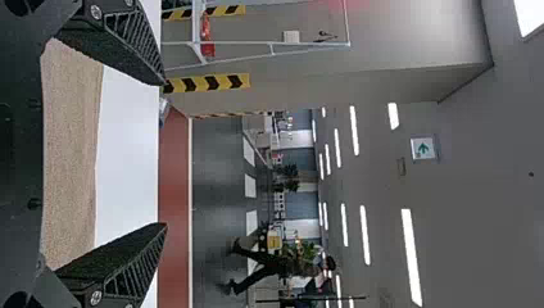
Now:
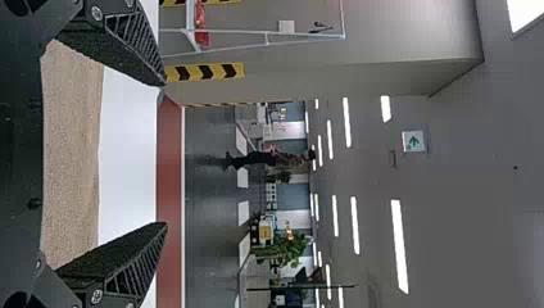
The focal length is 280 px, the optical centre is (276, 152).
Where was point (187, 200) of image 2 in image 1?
[195, 211]
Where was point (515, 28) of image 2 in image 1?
[525, 33]
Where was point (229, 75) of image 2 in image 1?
[234, 85]
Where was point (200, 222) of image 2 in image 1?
[208, 232]
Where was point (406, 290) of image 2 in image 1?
[419, 302]
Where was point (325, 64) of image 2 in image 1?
[330, 73]
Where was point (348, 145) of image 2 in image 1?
[356, 153]
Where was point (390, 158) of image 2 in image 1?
[399, 166]
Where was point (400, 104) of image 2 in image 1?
[409, 111]
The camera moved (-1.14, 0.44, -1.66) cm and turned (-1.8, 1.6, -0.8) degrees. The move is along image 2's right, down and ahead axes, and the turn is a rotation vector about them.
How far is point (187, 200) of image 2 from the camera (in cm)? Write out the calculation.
Same point in image 1: (195, 211)
Lens distortion: small
Without the rotation = (195, 211) rotated by (1.8, -1.6, 0.8) degrees = (186, 201)
Disparity in x = 186 - 187 = -1 px, too small to triangulate
Estimated depth: about 324.0 cm
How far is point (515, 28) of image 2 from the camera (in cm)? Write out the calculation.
Same point in image 1: (525, 33)
Lens distortion: small
Without the rotation = (525, 33) rotated by (1.8, -1.6, 0.8) degrees = (516, 29)
Disparity in x = 516 - 515 = 1 px, too small to triangulate
Estimated depth: about 187.2 cm
